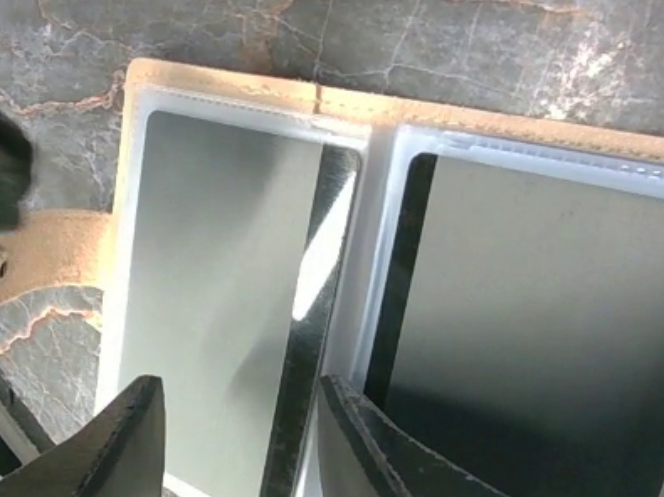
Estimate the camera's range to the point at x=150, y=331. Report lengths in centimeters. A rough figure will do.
17 centimeters
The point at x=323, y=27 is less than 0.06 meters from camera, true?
no
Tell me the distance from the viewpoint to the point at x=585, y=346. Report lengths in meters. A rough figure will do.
0.12 meters
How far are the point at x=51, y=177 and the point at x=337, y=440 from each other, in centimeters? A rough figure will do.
14 centimeters
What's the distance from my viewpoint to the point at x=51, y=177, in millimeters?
208 millimeters
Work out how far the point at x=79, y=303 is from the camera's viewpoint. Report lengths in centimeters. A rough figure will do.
20 centimeters
